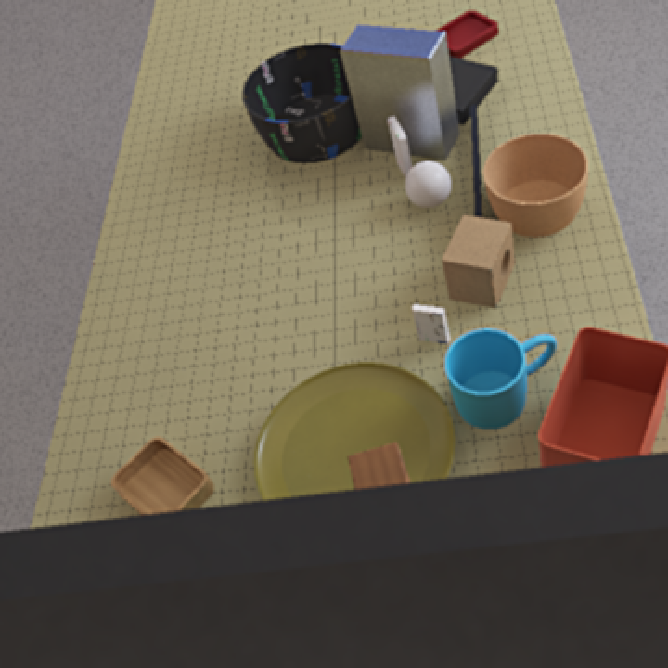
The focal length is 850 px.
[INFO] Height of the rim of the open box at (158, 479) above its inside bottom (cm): 2.0
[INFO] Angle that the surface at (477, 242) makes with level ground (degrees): 0
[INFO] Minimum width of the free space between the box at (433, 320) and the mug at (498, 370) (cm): 4.8
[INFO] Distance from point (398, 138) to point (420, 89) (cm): 6.3
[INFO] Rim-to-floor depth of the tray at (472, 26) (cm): 0.8
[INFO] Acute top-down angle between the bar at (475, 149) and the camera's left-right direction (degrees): 86
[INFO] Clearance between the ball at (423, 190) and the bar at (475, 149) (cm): 2.7
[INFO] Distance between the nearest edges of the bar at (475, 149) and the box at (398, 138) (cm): 7.6
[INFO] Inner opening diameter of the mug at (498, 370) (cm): 7.4
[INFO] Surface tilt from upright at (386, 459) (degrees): 90
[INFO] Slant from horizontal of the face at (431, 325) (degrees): 90
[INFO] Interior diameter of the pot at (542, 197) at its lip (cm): 11.6
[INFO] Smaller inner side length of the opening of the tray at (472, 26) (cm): 5.4
